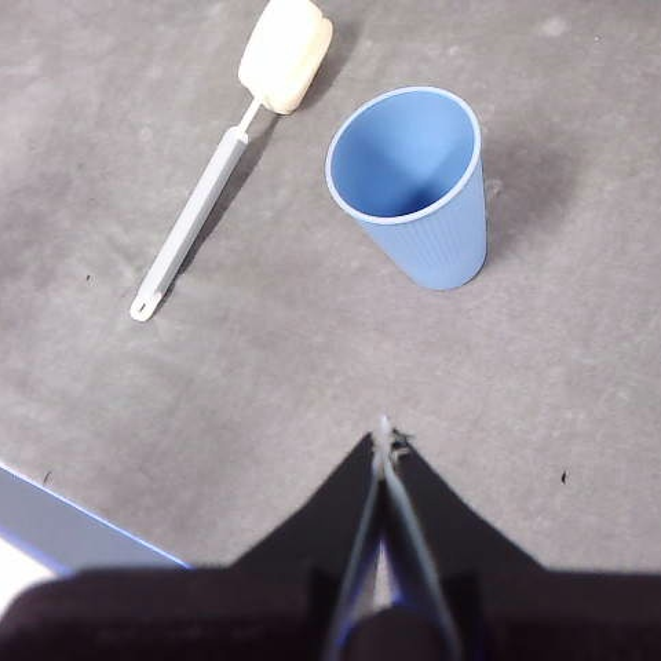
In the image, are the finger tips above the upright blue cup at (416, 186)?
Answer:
No
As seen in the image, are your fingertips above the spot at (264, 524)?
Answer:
Yes
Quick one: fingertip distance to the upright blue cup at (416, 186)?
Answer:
Approximately 285 millimeters
